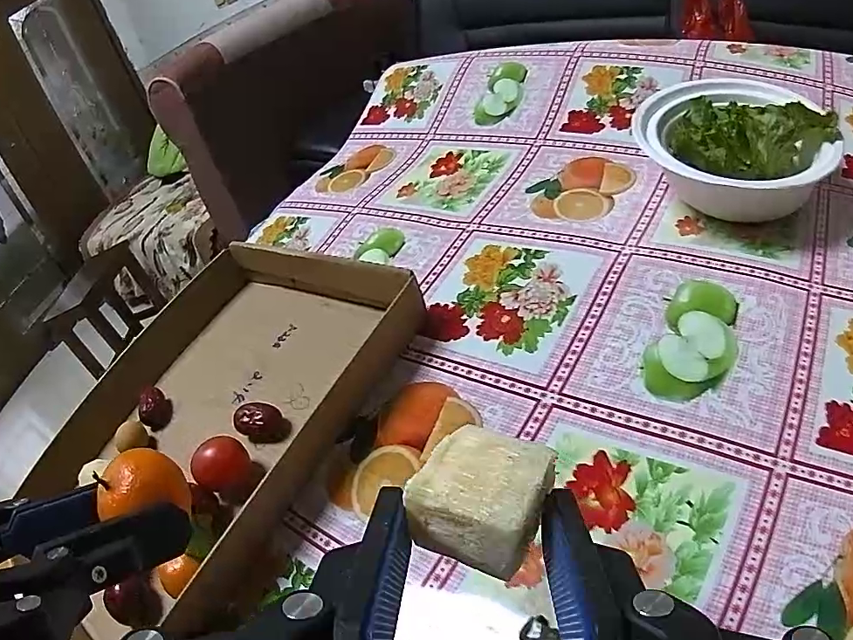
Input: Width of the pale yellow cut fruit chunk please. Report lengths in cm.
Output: 2.8
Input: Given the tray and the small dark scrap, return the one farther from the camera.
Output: tray
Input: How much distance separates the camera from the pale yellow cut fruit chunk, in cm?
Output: 11.0
